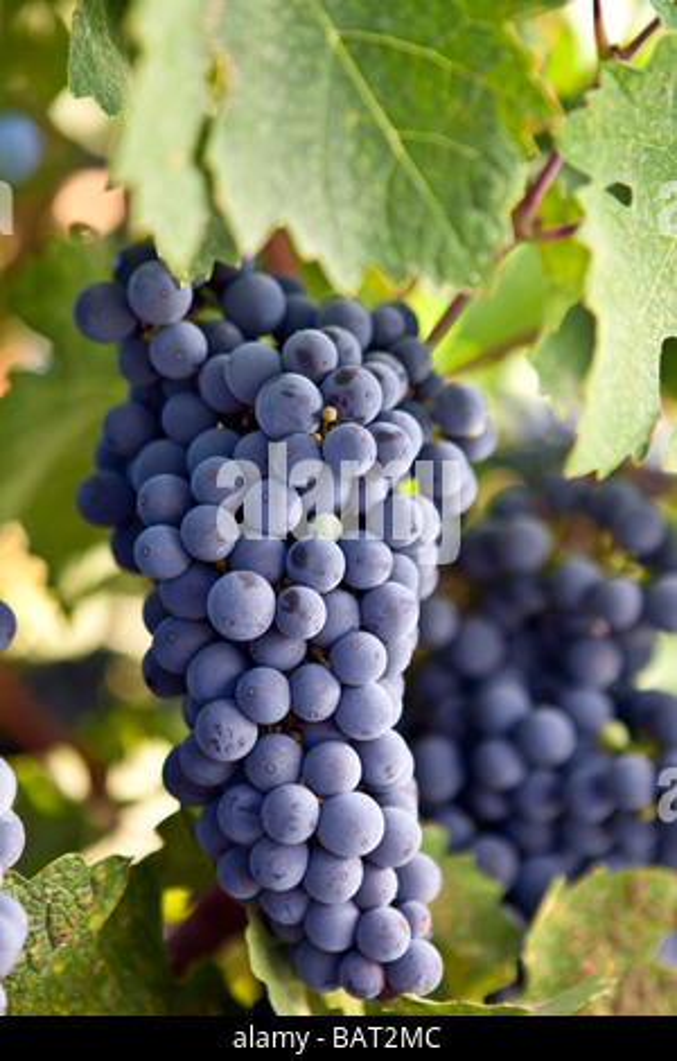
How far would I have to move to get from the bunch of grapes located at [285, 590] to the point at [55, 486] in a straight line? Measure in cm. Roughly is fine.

15cm

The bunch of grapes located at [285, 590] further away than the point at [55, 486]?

no

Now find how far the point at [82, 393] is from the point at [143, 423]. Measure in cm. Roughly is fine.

10cm

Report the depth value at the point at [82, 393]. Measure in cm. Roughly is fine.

47cm

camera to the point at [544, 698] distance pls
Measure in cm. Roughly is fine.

46cm

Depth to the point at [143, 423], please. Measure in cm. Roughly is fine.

38cm

